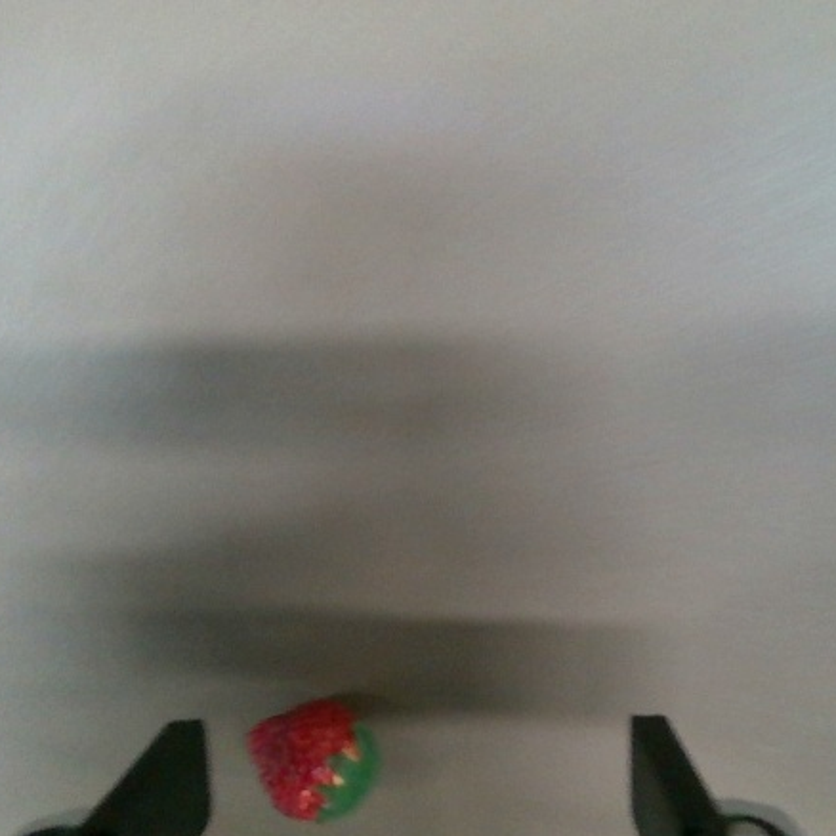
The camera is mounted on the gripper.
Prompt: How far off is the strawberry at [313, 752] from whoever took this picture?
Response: about 20.2 centimeters

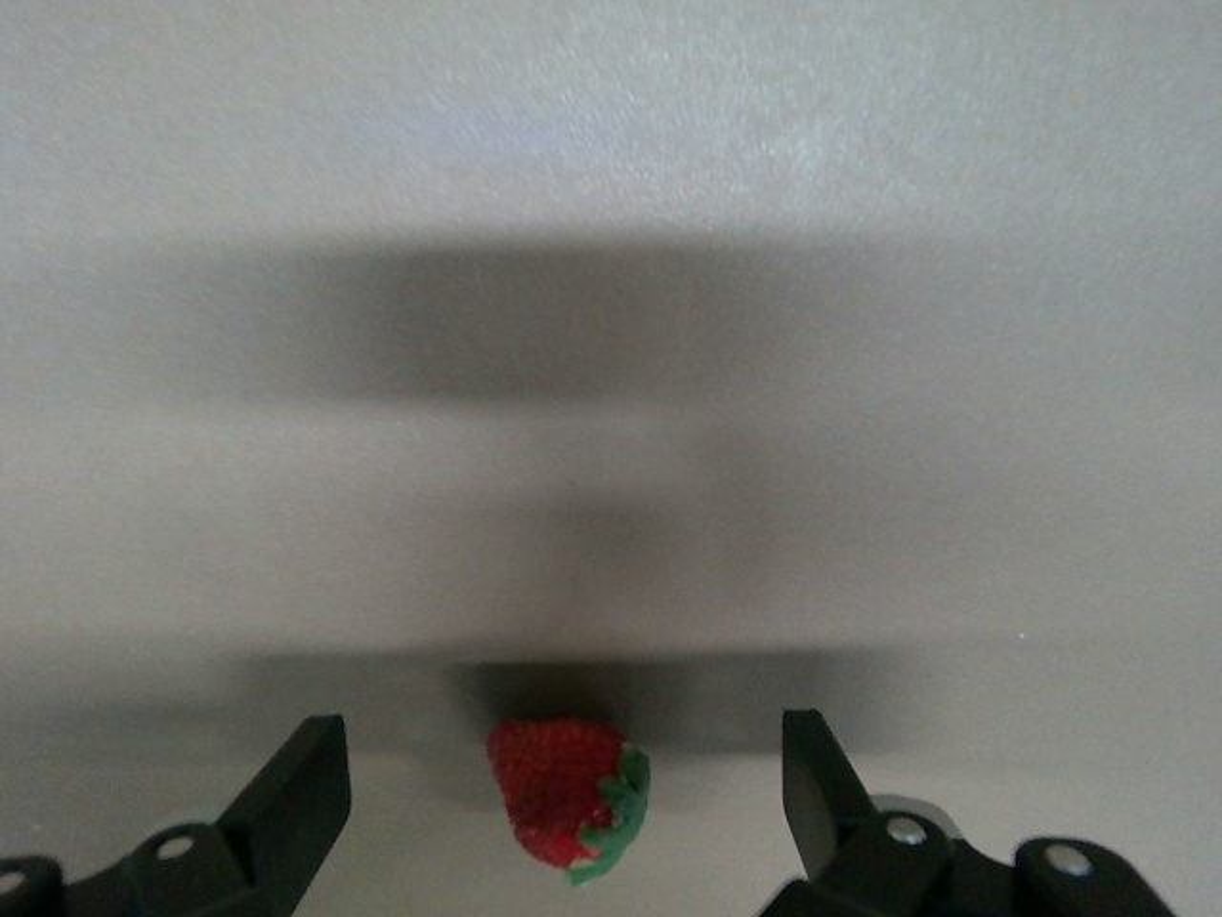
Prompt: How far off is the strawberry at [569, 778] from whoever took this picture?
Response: about 15.3 centimeters

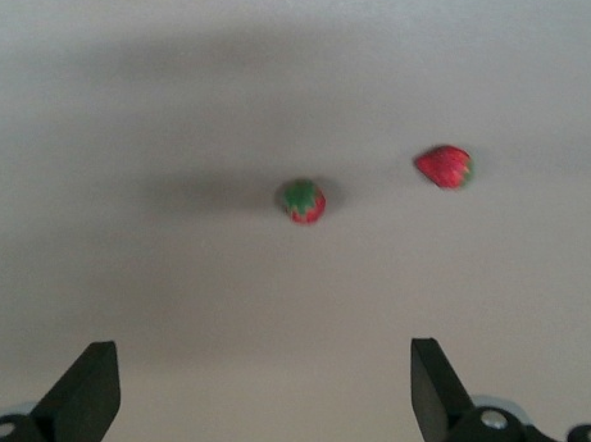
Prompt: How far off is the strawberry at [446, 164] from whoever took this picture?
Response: about 35.5 centimeters

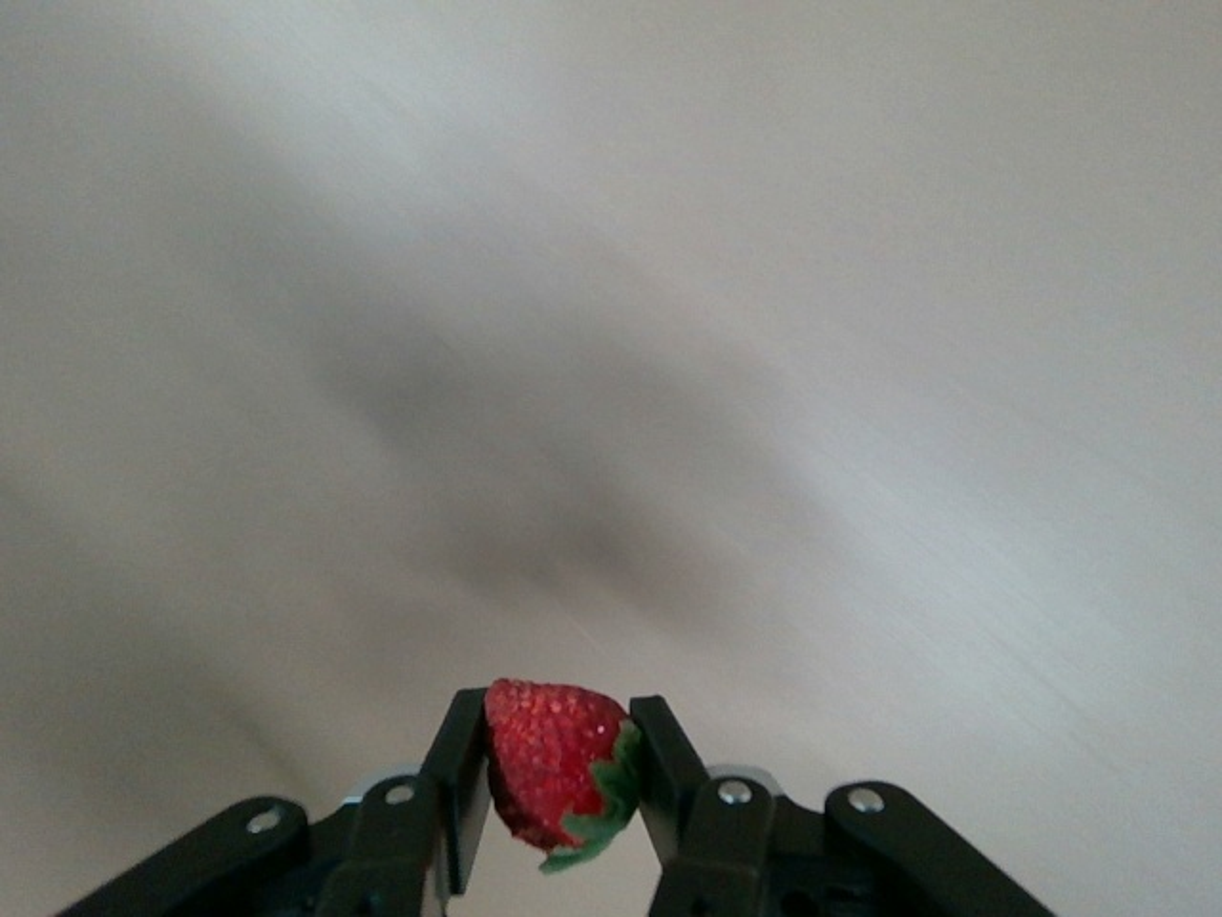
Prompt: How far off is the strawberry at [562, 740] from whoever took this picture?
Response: about 13.5 centimeters

